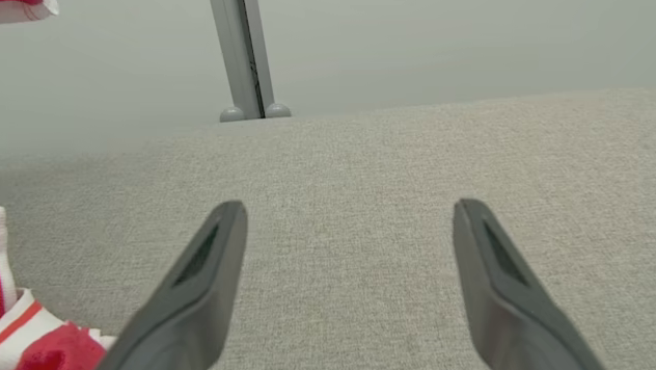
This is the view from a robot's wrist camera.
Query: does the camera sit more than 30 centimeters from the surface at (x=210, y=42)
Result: yes
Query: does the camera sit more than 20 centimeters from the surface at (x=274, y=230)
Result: yes
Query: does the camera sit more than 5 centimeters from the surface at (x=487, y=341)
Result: yes
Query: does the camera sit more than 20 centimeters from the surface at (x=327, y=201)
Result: yes
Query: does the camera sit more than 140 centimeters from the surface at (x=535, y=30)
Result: no
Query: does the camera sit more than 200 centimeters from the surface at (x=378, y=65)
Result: no
